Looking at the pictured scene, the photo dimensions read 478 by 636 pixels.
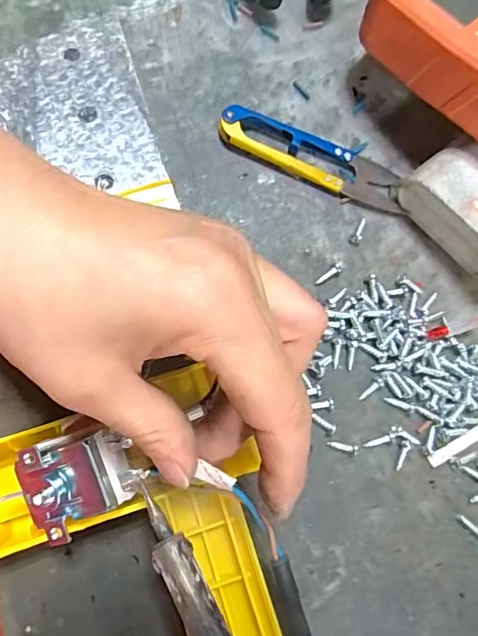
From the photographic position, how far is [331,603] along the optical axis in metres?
0.22

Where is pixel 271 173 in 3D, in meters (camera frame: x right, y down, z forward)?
(0.015, -0.073, 0.246)

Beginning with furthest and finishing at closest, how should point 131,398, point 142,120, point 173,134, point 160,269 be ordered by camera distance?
point 173,134 → point 142,120 → point 131,398 → point 160,269

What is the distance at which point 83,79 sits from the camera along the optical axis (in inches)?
8.63

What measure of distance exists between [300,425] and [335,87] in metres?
0.20

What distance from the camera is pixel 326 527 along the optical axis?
22.2 cm

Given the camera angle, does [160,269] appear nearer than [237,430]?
Yes

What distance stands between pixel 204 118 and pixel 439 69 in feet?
0.35

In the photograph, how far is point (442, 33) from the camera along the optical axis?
20.6 centimetres

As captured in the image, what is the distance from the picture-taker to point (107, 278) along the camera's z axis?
12.0 centimetres

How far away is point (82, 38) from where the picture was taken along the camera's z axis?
0.23 metres

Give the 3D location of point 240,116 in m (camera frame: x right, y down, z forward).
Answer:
(-0.001, -0.100, 0.239)

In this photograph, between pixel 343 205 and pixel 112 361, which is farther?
pixel 343 205

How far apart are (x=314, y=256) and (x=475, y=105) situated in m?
0.09

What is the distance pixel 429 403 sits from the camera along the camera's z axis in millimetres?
234

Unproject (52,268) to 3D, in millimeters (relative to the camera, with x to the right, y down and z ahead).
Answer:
(-48, -13, 120)

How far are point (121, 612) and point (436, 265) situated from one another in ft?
0.71

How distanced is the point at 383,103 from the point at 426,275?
9.4cm

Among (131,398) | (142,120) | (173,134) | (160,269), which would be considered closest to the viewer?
(160,269)

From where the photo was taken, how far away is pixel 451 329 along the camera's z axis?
0.24m

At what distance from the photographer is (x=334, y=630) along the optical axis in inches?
8.43

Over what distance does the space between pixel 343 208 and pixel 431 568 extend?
170mm

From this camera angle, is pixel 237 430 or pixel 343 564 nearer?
pixel 237 430
